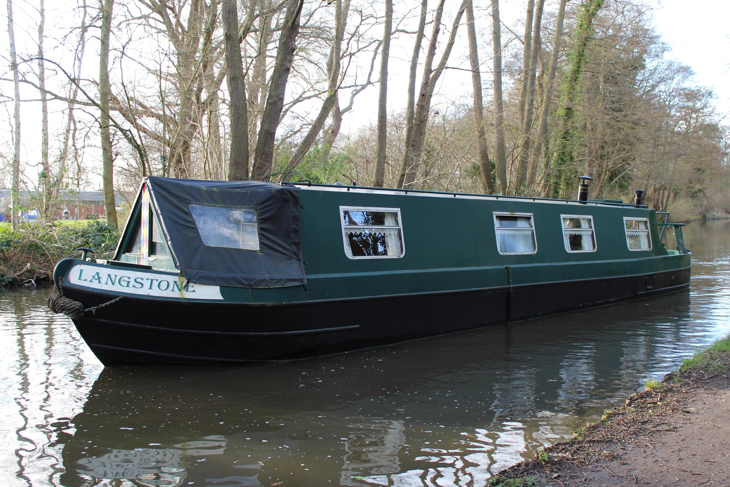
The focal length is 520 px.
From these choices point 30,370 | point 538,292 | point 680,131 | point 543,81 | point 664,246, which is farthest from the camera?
point 680,131

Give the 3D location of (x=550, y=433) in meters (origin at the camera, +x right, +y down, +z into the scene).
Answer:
(1.58, 1.62, 4.46)

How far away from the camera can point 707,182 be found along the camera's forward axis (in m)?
37.7

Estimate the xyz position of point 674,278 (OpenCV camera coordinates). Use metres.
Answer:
(7.62, 0.86, 12.87)

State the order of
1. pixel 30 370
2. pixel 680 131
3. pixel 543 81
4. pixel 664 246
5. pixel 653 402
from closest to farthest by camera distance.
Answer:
pixel 653 402, pixel 30 370, pixel 664 246, pixel 543 81, pixel 680 131

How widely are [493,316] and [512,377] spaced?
269 centimetres

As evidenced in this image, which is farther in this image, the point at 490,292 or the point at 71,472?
the point at 490,292

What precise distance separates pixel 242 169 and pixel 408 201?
325 cm

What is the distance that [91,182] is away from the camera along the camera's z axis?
15.3 meters

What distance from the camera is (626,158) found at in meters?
24.3

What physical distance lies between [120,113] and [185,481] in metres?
12.1

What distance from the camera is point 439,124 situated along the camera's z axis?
19.2 metres

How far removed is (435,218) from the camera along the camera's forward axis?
8164mm

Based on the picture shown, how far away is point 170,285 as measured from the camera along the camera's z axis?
18.7 ft

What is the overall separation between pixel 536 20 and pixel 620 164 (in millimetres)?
9510

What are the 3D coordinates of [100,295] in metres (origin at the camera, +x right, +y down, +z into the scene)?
(-2.82, 0.55, 5.57)

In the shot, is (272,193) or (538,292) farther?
(538,292)

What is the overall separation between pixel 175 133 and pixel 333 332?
269 inches

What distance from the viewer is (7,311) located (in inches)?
371

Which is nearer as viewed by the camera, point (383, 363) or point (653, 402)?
point (653, 402)

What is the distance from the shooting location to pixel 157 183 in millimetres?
6043

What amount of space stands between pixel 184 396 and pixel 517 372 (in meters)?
3.81

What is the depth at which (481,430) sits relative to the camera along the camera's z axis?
453 centimetres
